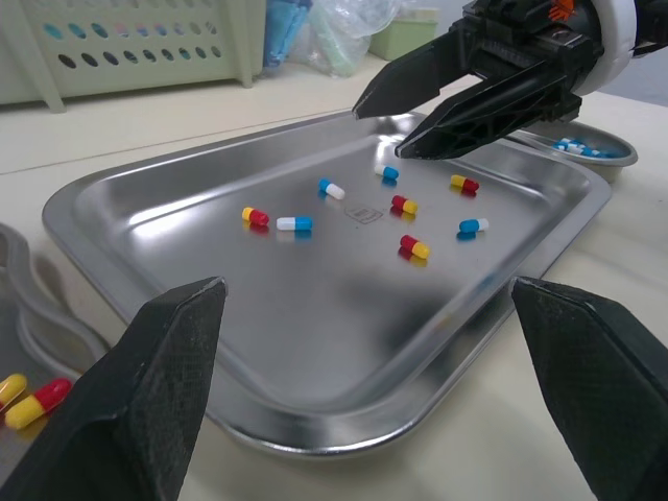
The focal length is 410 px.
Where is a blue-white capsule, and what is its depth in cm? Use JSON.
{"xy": [303, 223], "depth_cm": 24.0}
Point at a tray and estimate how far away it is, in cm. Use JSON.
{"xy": [347, 336], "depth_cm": 17.6}
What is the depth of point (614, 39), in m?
0.17
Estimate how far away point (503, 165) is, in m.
0.33
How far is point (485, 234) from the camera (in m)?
0.26
